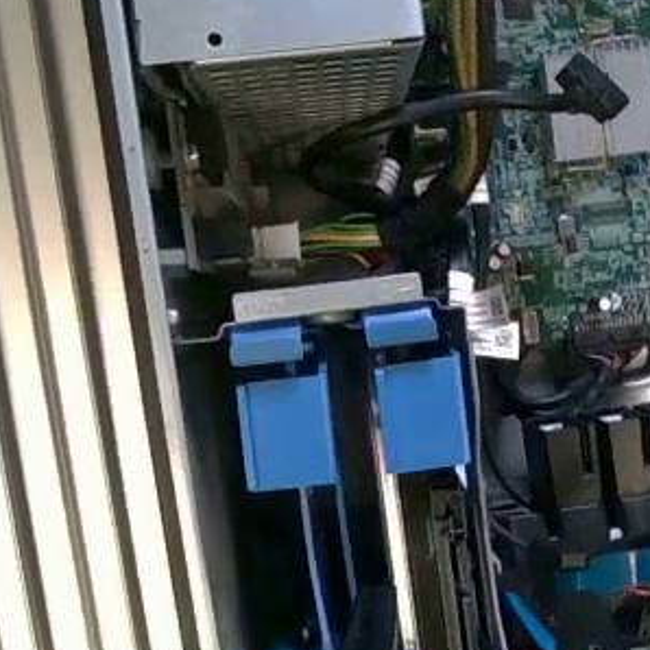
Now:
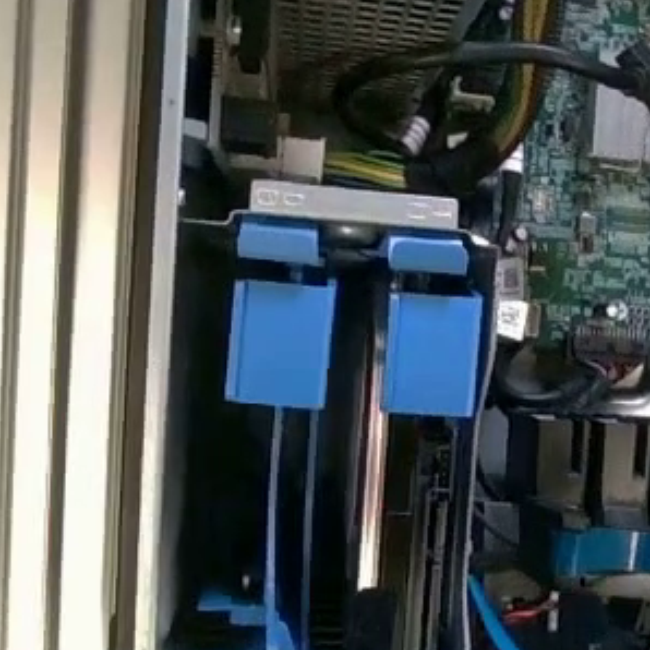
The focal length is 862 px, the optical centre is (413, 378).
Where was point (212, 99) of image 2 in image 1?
[184, 225]
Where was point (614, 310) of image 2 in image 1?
[607, 302]
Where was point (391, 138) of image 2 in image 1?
[366, 185]
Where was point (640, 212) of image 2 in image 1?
[615, 204]
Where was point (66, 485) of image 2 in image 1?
[136, 559]
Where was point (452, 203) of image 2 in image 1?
[414, 278]
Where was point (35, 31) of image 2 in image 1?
[23, 155]
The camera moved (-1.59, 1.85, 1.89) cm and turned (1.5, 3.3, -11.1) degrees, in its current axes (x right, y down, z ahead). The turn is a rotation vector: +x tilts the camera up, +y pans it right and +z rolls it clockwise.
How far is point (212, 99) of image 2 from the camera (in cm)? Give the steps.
In image 1: (184, 225)
Lens distortion: small
Corrected for the turn = (184, 225) rotated by (-1.5, -3.3, 11.1) degrees = (164, 199)
Parallax in y = 199 - 99 = 100 px
Pixels from centre = 199 - 378 = -179 px
Depth = (focal length × move down - pixels from centre × move ahead) / parallax = (862 × 1.85 - (-179) × 1.89) / 100 = (1594.7 - (-338.31)) / 100 = 1933.01 / 100 = 19.3 cm
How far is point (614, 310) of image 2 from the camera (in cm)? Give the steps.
In image 1: (607, 302)
Lens distortion: small
Corrected for the turn = (607, 302) rotated by (-1.5, -3.3, 11.1) degrees = (564, 359)
Parallax in x = 564 - 614 = -50 px
Pixels from centre = 564 - 413 = 151 px
Depth = (focal length × move right - pixels from centre × move ahead) / parallax = (862 × (-1.59) - 151 × 1.89) / (-50) = (-1370.58 - 285.39) / (-50) = -1655.97 / (-50) = 33.1 cm
